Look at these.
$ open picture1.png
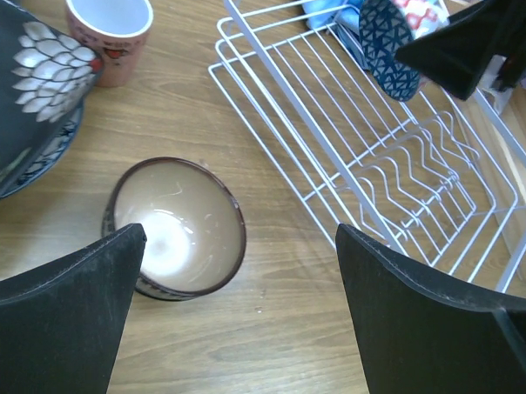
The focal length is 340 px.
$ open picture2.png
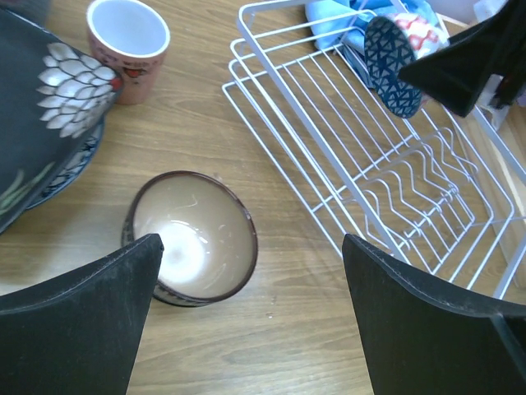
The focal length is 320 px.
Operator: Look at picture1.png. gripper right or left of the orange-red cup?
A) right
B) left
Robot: A
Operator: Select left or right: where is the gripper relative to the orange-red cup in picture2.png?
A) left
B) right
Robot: B
